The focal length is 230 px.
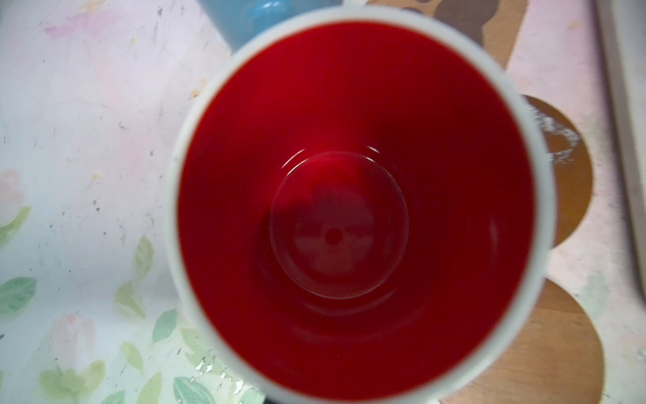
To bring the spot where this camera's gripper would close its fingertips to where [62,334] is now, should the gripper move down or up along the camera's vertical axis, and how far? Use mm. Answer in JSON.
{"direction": "down", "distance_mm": 33}

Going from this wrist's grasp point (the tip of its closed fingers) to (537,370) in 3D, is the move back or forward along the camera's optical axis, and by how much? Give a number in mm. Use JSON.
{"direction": "forward", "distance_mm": 54}

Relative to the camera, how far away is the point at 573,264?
162mm

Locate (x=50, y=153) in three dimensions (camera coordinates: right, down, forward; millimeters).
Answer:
(-222, -53, 190)

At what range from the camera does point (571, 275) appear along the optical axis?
16.1 cm

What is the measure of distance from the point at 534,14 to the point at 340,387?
27.8 cm

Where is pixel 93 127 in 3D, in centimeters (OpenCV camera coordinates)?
(-18.6, -7.3, 19.0)

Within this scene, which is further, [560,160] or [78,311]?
[78,311]

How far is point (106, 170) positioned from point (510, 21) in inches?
13.33

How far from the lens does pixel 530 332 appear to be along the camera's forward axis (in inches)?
5.90

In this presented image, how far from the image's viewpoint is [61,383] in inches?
6.85

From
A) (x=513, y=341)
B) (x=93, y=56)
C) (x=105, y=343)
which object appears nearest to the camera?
(x=513, y=341)

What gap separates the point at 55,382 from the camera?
17.4cm

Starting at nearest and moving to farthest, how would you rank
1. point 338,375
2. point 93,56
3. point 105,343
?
point 338,375, point 105,343, point 93,56

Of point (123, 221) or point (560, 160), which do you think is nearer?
point (560, 160)

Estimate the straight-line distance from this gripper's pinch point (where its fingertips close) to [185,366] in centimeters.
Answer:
13.3

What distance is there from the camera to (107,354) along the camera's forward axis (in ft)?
0.57

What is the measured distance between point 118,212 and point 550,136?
1.079ft

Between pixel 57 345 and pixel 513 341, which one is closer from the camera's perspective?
pixel 513 341

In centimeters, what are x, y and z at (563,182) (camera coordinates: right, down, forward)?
(17.1, -2.4, 15.6)

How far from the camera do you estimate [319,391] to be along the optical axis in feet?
0.20

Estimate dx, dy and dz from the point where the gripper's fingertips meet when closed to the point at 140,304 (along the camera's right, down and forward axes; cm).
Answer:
(-13.4, 1.0, 8.2)

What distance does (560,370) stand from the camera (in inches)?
5.78

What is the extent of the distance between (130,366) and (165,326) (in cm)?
3.9

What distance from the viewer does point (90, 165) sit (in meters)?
0.19

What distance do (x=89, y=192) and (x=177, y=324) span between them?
126 millimetres

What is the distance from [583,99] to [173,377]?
364 millimetres
